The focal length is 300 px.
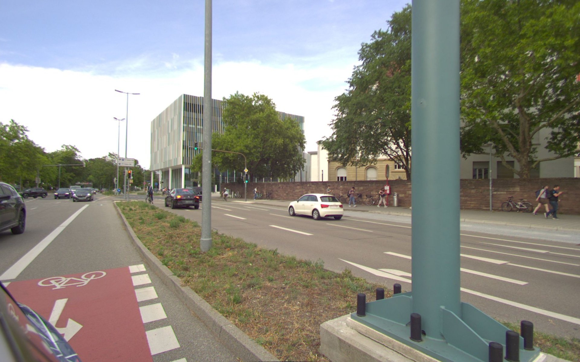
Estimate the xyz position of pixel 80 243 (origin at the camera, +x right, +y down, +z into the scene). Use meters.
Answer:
(-5.37, 1.61, 7.88)

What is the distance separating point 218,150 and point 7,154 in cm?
4132

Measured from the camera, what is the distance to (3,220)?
8335 mm

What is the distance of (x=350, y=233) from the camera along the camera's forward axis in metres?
11.2

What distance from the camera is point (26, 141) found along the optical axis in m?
51.6

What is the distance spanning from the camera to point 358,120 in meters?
22.1

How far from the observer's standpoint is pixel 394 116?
21415mm

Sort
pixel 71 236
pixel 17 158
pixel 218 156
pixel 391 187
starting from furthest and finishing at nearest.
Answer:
pixel 17 158, pixel 218 156, pixel 391 187, pixel 71 236

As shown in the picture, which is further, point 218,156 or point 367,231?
point 218,156

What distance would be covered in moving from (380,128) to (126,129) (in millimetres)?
28420

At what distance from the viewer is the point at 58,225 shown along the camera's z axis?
11.9m

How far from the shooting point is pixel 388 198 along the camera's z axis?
2652cm

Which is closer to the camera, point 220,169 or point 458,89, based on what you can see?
point 458,89

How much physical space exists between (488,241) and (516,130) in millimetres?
20628

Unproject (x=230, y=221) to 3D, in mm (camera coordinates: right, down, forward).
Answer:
(-2556, 1907, 14124)

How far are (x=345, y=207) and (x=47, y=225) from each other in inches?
508

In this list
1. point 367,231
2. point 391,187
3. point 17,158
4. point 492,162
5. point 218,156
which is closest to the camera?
point 367,231

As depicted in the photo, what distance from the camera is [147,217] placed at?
13.6 m

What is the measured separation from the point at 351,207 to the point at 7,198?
1335 centimetres

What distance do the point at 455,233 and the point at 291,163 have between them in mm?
35789

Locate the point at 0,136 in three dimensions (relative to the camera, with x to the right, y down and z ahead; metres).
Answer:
(-50.17, -7.43, 53.05)

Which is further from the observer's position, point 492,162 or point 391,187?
point 492,162

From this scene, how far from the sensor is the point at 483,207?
2128 centimetres
